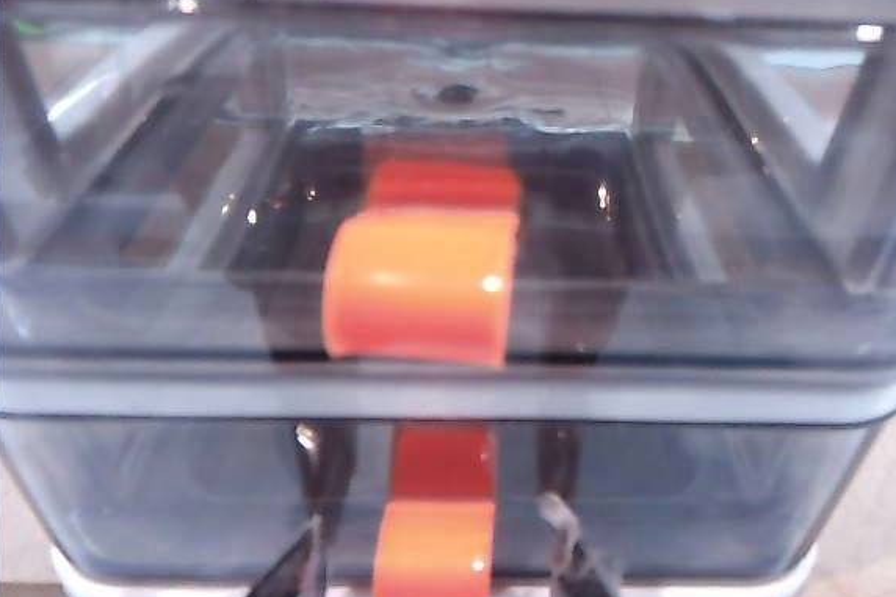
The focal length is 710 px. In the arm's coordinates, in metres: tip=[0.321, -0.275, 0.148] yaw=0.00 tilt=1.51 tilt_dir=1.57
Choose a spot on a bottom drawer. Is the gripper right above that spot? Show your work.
Bottom drawer: pixel (229, 495)
Spot straight below the gripper: (438, 553)
Gap right in the image ~ -0.034 m
Gap up in the image ~ 0.015 m
Image right, in the arm's axes = (cos(yaw), sin(yaw)) = (cos(0.00), sin(0.00)) = (1.000, 0.000)
Image up, in the arm's axes = (-sin(yaw), cos(yaw)) = (0.000, 1.000)
Move = gap right * image right + gap up * image up = -0.034 * (1.000, 0.000) + 0.015 * (0.000, 1.000) = (-0.034, 0.015) m
Goal = tip + move = (0.321, -0.275) + (-0.034, 0.015) = (0.287, -0.260) m
Length of the move = sqrt((-0.034)**2 + 0.015**2) = 0.037 m
Lined up (within 0.02 m)? 0.037 >= 0.02, so no
